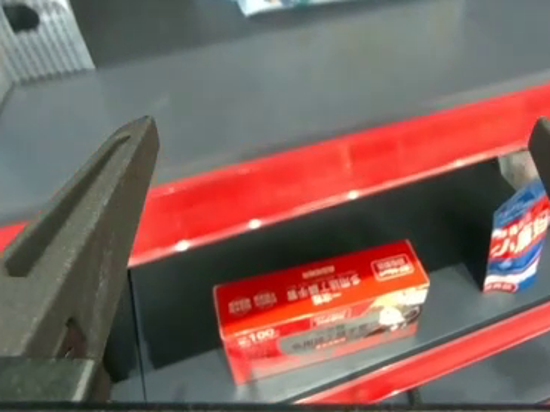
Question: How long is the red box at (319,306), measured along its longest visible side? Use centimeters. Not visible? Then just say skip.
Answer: 23.6 cm.

